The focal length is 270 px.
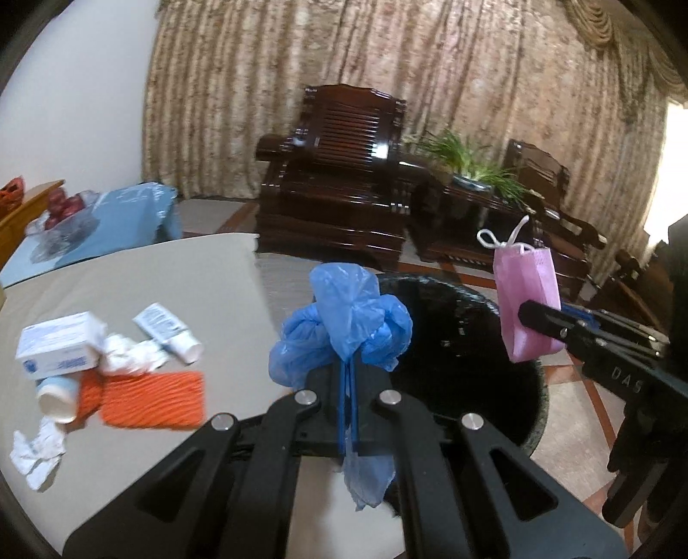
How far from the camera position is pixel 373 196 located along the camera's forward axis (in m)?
1.353

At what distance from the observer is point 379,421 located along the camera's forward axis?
73mm

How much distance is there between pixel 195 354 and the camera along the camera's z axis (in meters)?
0.265

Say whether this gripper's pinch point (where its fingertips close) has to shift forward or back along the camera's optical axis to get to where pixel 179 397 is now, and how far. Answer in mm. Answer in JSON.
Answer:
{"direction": "forward", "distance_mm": 73}

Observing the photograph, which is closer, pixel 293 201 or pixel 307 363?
pixel 307 363

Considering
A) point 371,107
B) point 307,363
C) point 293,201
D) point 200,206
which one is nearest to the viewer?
point 307,363

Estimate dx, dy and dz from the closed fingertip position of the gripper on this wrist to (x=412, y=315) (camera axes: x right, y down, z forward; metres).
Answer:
(0.111, 0.021, 0.300)

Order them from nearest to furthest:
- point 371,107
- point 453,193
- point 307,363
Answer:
point 307,363
point 453,193
point 371,107

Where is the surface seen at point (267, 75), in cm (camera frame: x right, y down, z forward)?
(-60.1, -158.0, 149.7)

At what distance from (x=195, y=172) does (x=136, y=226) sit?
1.759 meters

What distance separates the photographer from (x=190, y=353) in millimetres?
258

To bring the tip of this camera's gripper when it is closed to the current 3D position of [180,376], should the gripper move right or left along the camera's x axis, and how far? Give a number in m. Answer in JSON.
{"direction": "left", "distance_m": 0.174}

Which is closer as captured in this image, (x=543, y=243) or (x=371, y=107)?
(x=543, y=243)

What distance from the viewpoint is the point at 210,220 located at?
5.464 ft

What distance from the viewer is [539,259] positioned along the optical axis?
14.2cm

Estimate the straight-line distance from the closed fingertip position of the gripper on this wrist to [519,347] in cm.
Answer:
11.7

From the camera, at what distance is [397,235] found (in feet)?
4.322

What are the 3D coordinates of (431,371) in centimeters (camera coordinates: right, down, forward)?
(15.8, 16.7, 45.6)

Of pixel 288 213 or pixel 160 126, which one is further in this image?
pixel 160 126

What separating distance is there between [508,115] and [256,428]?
94.34 inches

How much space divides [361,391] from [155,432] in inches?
9.68

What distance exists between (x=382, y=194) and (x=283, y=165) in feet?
1.838

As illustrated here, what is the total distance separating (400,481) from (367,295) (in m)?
0.085

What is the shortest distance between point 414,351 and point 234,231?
1.463 meters

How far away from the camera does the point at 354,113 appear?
1.537 meters

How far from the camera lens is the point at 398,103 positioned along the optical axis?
1.465 meters

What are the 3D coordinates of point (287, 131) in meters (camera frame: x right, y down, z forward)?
(-0.444, -1.147, 1.746)
